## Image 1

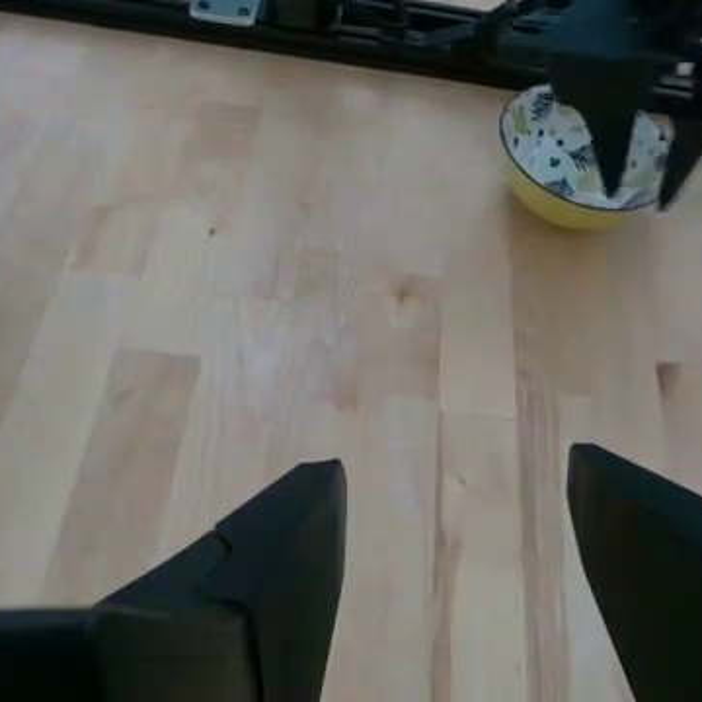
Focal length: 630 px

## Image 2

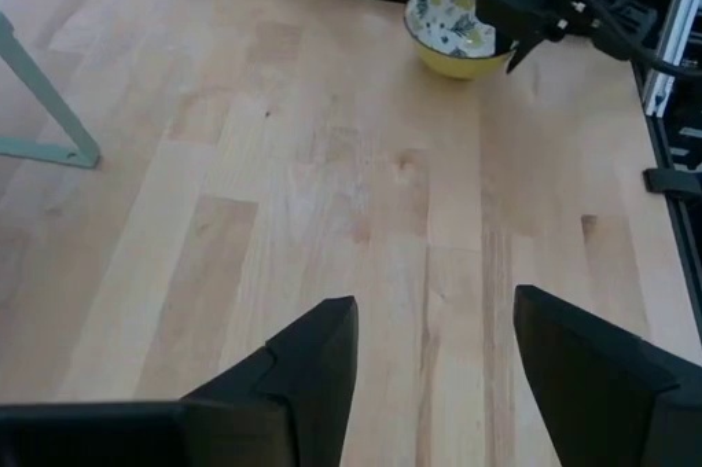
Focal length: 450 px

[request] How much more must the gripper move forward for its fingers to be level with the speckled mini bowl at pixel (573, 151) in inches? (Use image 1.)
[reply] About 14.7 inches, forward only.
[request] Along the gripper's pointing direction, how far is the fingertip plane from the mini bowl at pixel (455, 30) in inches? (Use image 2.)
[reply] 15.8 inches.
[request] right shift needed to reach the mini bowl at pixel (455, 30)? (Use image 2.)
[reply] yes
